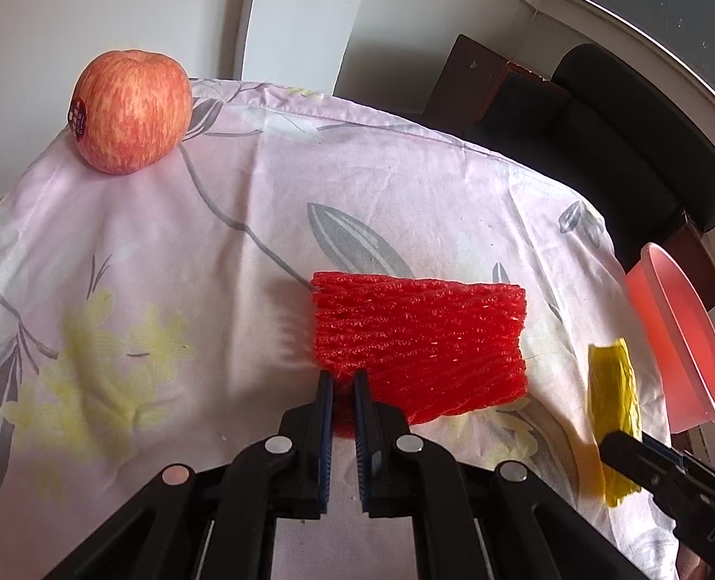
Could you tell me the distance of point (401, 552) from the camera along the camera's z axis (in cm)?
9.6

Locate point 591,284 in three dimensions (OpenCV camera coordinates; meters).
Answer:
(0.199, -0.006, 0.233)

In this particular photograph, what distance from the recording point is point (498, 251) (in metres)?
0.214

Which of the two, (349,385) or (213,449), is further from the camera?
(349,385)

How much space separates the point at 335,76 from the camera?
78.5cm

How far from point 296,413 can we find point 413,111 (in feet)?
4.934

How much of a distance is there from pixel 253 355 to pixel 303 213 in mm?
87

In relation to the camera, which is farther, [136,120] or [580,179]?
[580,179]

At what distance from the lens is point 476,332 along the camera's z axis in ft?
0.441

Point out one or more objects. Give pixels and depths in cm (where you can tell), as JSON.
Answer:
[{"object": "red foam fruit net", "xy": [420, 342]}, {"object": "red apple", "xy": [129, 112], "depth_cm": 12.6}, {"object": "pink bin", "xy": [682, 342]}, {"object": "wrapper", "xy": [612, 399], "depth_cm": 12.7}, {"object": "cloth-covered table", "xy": [129, 267], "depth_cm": 12.7}, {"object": "black chair", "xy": [628, 147]}]

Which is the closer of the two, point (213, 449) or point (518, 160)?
point (213, 449)

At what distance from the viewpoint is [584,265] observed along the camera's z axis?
24.2cm

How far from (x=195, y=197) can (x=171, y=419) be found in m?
0.119

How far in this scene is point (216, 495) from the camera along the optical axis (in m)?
0.064

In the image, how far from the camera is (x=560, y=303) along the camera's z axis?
207mm

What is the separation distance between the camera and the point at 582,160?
87.5cm

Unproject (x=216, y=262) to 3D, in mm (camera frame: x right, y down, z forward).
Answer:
(-65, -13, 145)

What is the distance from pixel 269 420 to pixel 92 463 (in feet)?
0.239
